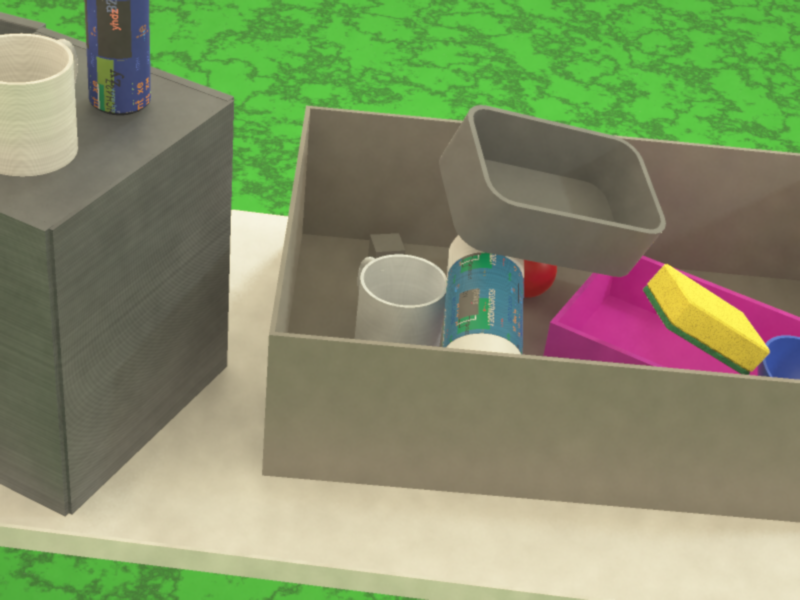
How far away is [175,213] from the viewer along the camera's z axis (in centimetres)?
122.3

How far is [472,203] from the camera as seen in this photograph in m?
1.340

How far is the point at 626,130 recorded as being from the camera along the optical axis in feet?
10.534

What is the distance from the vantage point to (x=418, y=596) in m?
1.248

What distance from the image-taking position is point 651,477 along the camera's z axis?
1.301 metres

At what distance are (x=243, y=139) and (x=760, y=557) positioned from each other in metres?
1.946

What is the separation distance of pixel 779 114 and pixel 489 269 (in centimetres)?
219.1

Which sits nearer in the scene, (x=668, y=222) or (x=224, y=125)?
(x=224, y=125)

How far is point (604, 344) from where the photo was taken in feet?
4.620

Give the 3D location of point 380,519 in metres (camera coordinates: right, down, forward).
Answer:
(-0.018, 0.201, 1.283)

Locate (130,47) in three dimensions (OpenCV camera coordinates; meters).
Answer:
(-0.224, -0.210, 1.166)

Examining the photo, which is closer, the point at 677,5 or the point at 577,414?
the point at 577,414

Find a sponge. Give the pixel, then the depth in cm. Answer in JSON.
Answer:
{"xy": [705, 320], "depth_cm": 128.8}

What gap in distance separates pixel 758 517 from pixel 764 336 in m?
0.247

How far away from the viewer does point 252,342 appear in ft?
4.810

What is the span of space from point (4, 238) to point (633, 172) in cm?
67.1

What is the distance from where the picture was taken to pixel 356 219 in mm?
1612

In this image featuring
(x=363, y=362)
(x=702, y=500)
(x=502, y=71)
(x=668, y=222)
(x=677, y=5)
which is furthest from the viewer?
(x=677, y=5)

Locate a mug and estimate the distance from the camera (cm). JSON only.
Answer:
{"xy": [400, 289], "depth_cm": 146.2}
